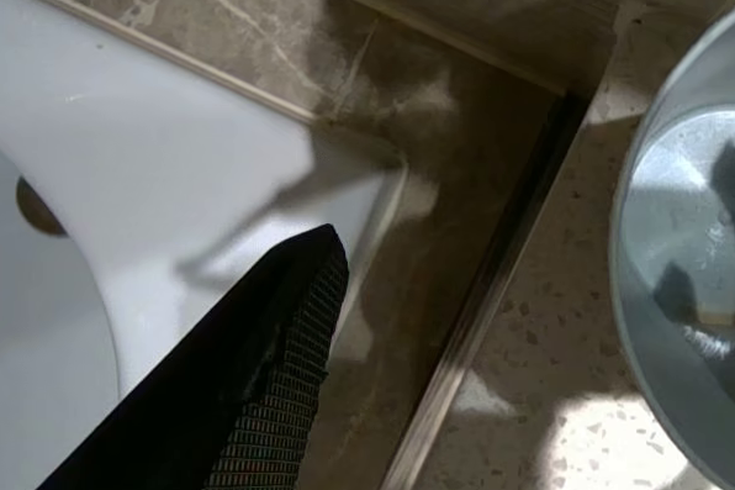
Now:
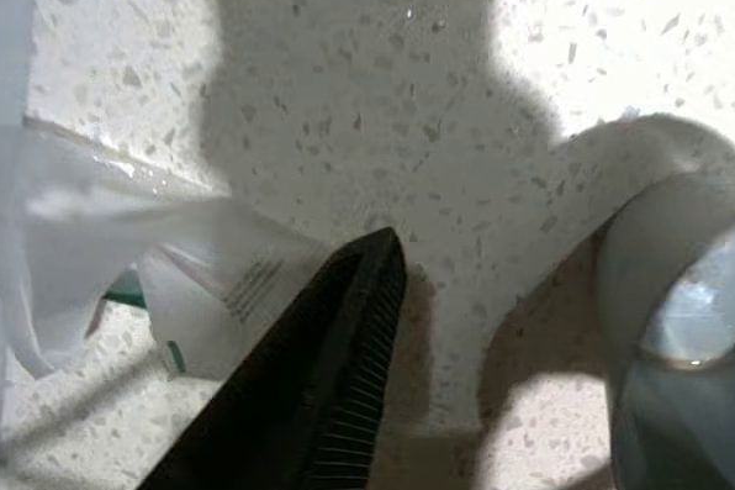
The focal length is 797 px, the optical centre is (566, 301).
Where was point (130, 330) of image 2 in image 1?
out of view
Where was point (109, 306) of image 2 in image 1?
out of view
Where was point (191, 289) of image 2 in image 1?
out of view
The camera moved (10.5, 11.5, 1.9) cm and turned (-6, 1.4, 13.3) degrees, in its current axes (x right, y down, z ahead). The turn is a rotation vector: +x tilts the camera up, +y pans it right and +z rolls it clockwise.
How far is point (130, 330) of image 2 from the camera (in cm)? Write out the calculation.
Match in image 1: out of view, so can't triangulate
Depth by eye: about 22.9 cm
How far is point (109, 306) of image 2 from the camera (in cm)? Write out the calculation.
Match in image 1: out of view, so can't triangulate
Depth by eye: about 22.7 cm
